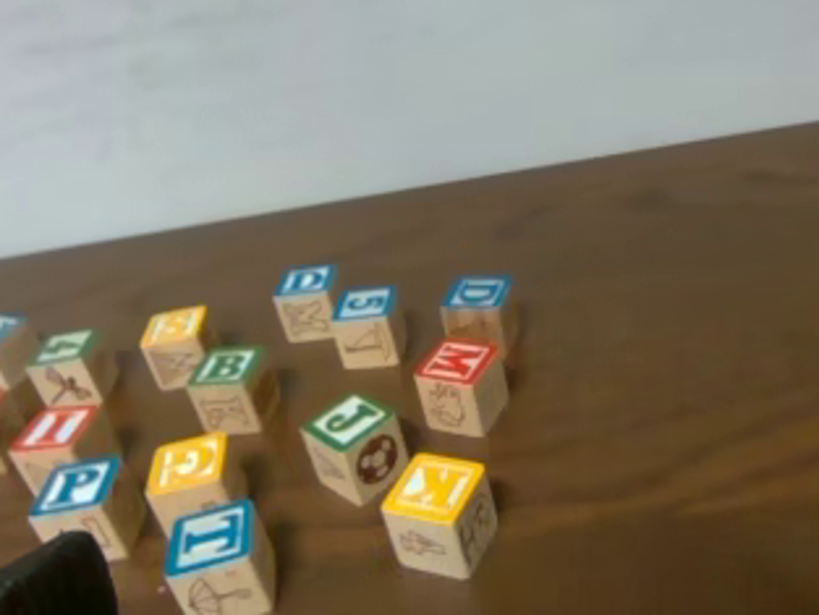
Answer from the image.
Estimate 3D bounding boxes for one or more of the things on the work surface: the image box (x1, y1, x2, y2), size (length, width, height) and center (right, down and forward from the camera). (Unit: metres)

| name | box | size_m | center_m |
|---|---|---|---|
| wooden alphabet block | [382, 453, 497, 578] | [0.031, 0.030, 0.030] | [0.013, 0.079, 0.317] |

